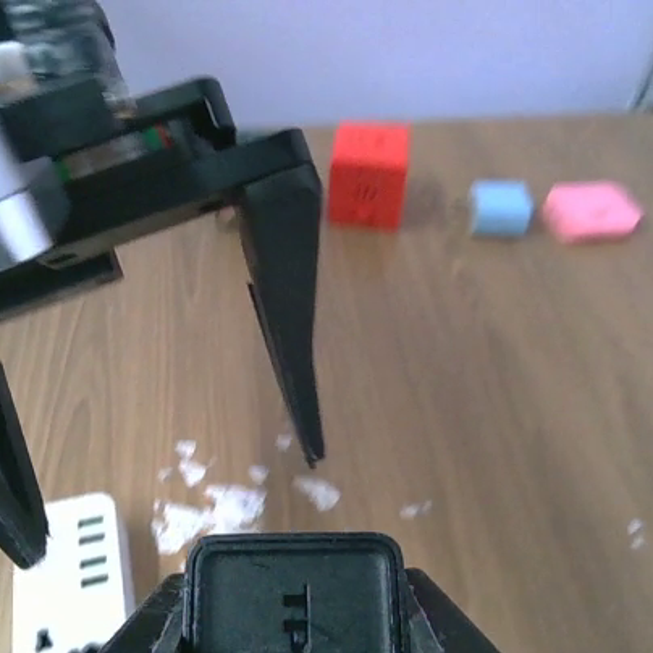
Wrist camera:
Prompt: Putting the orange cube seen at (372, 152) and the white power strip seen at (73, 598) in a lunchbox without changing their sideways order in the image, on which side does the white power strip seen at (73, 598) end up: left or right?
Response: left

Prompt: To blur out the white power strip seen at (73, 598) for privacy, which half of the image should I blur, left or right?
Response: left

